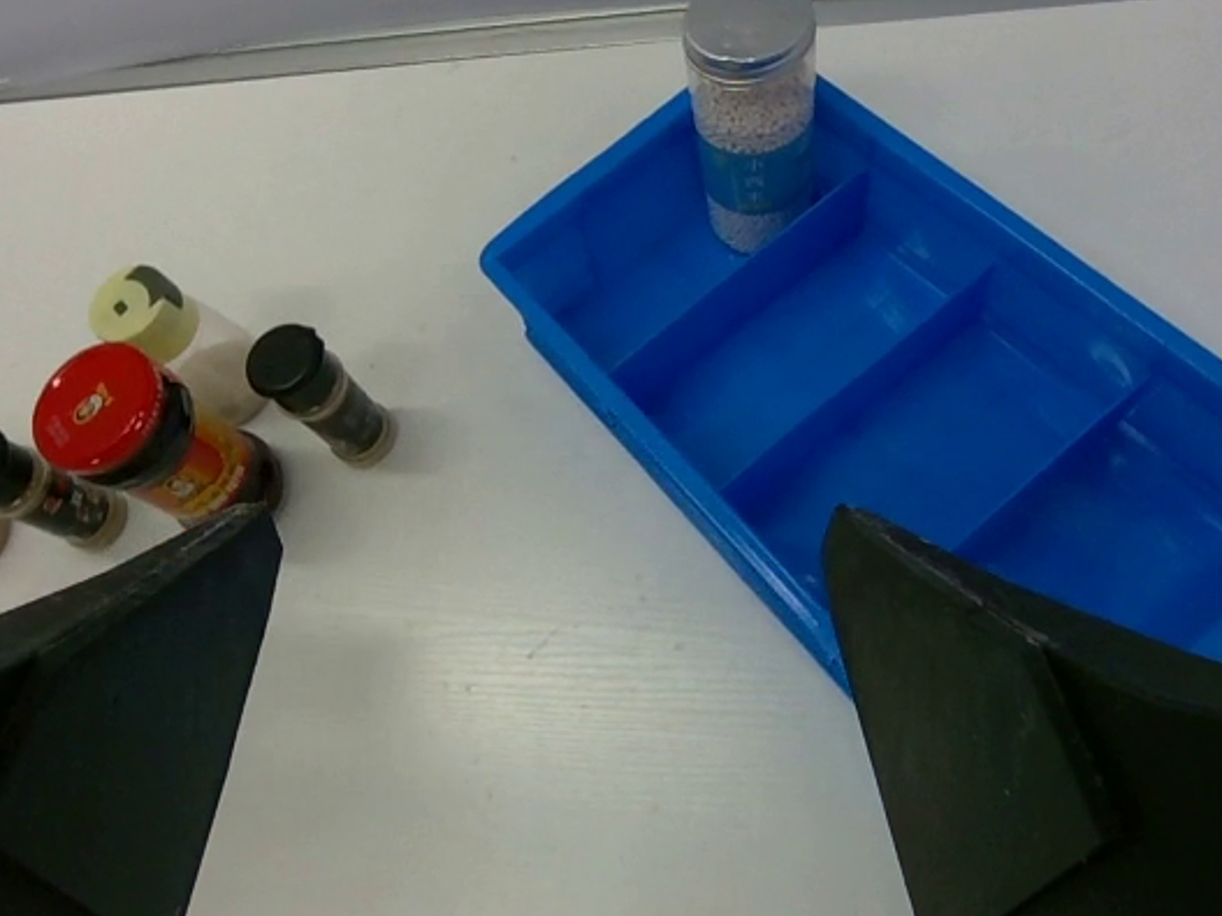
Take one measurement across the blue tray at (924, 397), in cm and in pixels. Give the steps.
True size ≈ 20.1 cm
Edge pixels: (735, 567), (1077, 258)
Size in the image = sqrt((1077 - 735)^2 + (567 - 258)^2) = 461 px
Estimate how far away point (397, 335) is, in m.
0.56
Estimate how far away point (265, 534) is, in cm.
14.7
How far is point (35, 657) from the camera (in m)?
0.09
